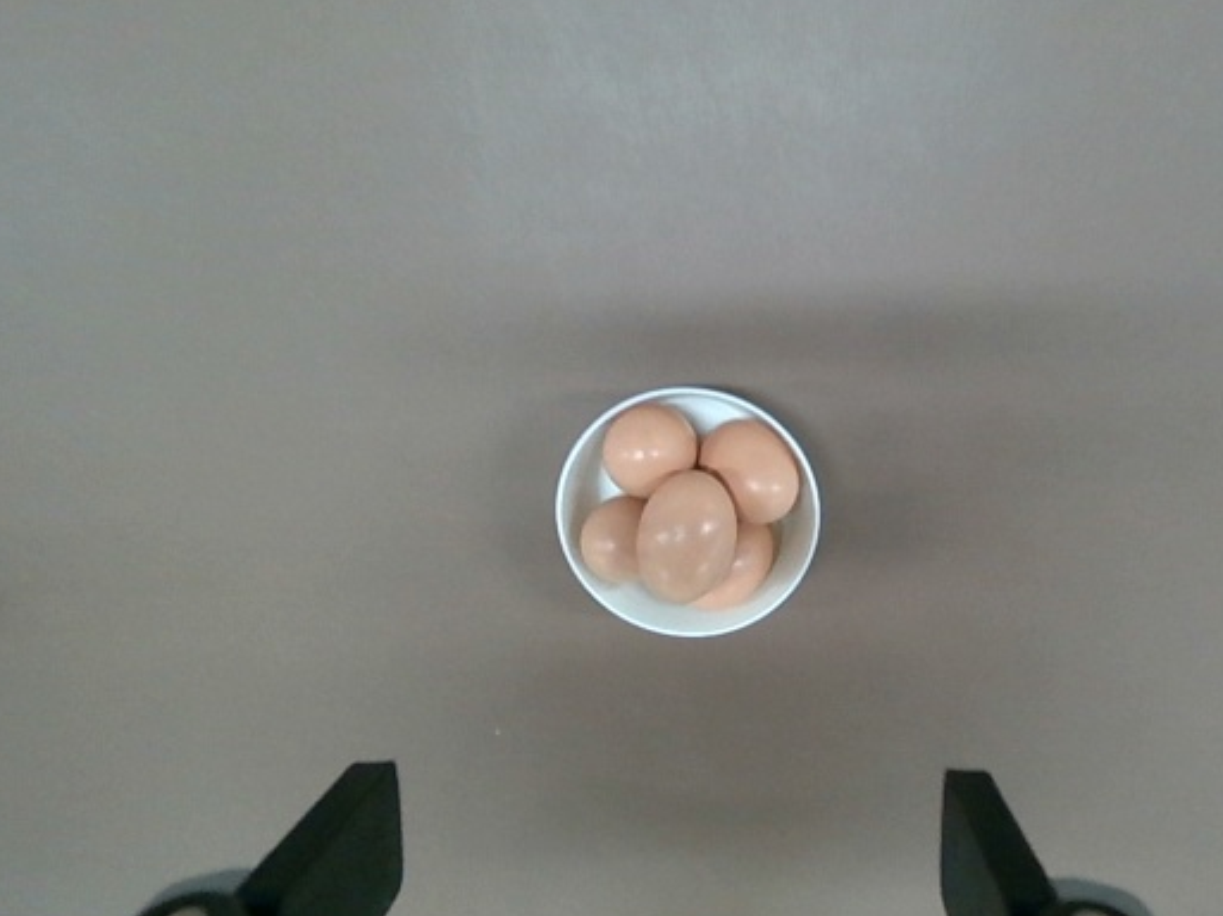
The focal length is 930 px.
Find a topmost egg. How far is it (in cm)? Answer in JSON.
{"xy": [652, 442], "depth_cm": 40.4}
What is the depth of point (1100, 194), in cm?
41.8
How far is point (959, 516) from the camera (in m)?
0.463
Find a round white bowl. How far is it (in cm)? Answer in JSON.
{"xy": [587, 485], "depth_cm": 43.1}
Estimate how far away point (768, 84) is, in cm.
40.8
